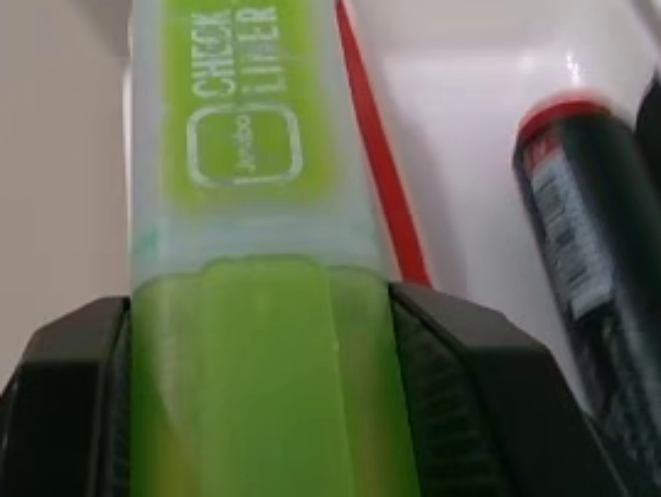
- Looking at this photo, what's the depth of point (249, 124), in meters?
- 0.105 meters
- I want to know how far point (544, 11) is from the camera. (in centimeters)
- 20.0 centimeters
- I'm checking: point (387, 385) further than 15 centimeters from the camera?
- no
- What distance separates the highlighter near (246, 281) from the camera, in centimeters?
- 9.0 centimeters
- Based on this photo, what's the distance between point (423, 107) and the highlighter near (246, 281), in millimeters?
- 107 millimeters
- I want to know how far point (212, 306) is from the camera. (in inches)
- 3.5 inches
